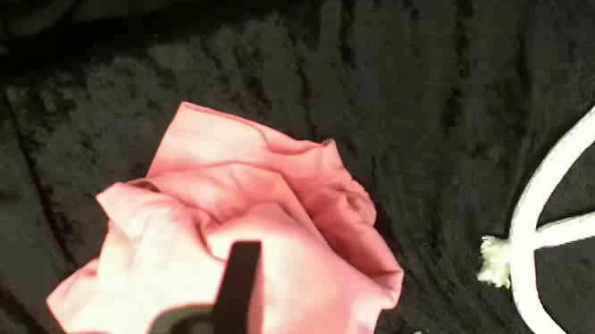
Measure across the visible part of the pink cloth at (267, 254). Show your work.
Physical span ≈ 16.4 cm
Edges: (106, 212), (399, 289)
Span in the image = √((399 - 106)² + (289 - 212)²) = 303 px
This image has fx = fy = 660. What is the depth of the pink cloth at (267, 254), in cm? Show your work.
Depth = focal length · physical span / span in the image = 660 · 16.4 / 303 = 35.7 cm
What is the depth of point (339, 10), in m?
0.358
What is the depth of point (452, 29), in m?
0.357
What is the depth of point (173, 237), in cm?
34.5
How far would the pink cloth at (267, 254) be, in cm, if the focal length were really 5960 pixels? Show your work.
Depth = focal length · physical span / span in the image = 5960 · 16.4 / 303 = 322.6 cm
